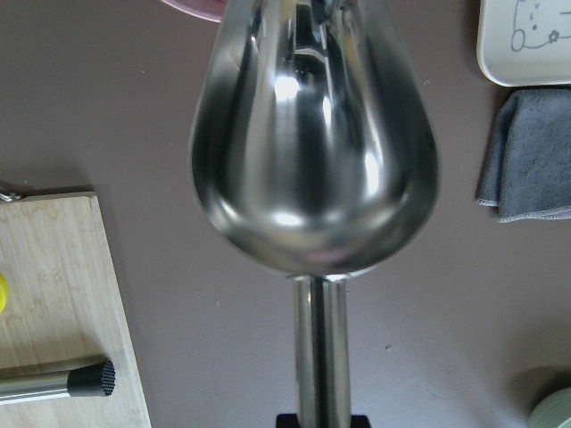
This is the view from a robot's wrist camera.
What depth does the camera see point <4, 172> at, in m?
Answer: Roughly 0.356 meters.
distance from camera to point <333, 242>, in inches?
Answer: 4.6 inches from the camera.
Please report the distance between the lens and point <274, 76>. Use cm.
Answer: About 11.5 centimeters.
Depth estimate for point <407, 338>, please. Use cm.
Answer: Roughly 45.5 centimeters from the viewpoint.
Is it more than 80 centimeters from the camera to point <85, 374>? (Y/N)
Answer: N
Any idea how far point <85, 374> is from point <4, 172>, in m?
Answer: It's about 0.198 meters.
